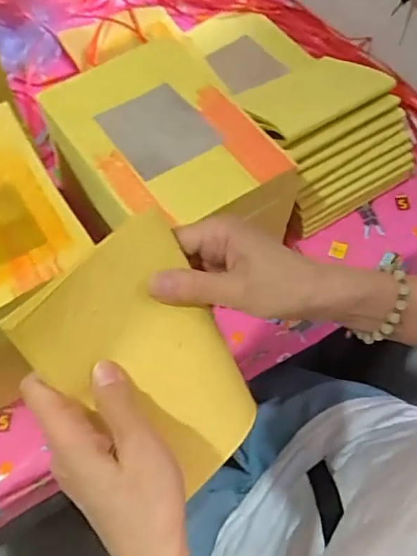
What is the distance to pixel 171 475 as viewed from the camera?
0.30 m

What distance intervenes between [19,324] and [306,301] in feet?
0.57

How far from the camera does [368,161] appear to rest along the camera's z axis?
607 mm

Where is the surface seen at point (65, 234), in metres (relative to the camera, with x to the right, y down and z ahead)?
(-0.119, -0.037, 0.468)

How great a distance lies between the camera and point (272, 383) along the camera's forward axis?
75.8cm

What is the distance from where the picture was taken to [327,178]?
0.59 metres

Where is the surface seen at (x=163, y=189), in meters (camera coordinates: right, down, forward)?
(-0.040, -0.078, 0.494)

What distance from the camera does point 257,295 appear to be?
0.35 meters

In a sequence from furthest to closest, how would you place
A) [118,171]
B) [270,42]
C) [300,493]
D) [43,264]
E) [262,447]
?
[270,42], [262,447], [300,493], [118,171], [43,264]

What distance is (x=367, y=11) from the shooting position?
0.71 metres

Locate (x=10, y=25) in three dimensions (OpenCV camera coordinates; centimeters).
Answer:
(-26.8, -34.4, 76.4)

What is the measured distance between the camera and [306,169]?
57.6cm

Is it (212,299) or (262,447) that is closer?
(212,299)

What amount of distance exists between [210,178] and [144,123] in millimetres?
101

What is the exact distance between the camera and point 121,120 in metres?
0.55

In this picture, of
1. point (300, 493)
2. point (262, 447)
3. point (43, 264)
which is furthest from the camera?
point (262, 447)

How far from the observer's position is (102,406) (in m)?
0.32

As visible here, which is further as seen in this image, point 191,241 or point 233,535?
point 233,535

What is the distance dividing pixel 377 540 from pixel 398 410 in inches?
14.35

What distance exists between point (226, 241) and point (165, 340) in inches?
2.92

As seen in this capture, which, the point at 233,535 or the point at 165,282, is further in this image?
the point at 233,535

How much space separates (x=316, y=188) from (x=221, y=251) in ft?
0.87

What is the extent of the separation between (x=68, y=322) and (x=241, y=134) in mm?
290
